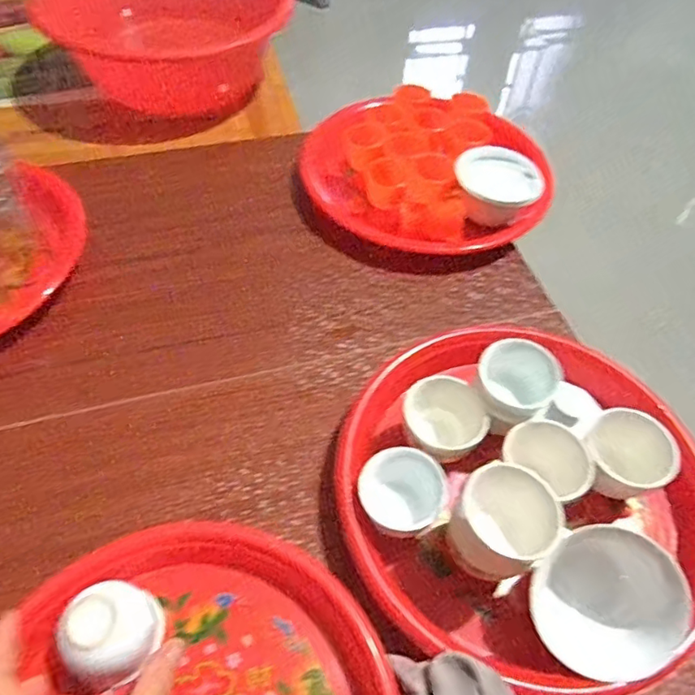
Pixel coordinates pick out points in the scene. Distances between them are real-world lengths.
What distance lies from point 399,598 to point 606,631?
0.406ft

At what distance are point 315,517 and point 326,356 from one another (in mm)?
138

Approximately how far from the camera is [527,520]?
1.096 ft

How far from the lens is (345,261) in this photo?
1.691 feet

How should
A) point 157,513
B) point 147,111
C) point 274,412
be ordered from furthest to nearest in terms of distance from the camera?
point 147,111, point 274,412, point 157,513

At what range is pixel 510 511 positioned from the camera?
0.339 metres

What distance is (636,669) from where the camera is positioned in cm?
31.1

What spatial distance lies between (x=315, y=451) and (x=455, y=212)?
260 millimetres

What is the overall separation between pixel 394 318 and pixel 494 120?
0.846 feet

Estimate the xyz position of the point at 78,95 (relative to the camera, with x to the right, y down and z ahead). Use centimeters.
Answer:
(-34.9, -32.7, 71.0)

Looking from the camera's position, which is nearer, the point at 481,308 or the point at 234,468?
the point at 234,468

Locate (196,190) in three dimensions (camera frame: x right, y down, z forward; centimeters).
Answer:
(-15.5, -16.0, 56.0)

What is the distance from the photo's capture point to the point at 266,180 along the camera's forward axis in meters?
0.562

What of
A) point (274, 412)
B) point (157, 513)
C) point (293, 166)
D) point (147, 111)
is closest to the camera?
point (157, 513)

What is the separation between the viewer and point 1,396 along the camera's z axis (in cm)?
44.1

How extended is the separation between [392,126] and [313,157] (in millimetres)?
85

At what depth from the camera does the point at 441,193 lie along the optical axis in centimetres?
51.4

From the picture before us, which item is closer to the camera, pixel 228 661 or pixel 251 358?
pixel 228 661

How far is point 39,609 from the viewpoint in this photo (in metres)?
0.301

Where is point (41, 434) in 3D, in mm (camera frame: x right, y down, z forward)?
(-235, 67, 421)

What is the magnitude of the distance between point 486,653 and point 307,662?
0.355 ft

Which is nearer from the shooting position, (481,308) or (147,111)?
(481,308)

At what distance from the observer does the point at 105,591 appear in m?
0.316
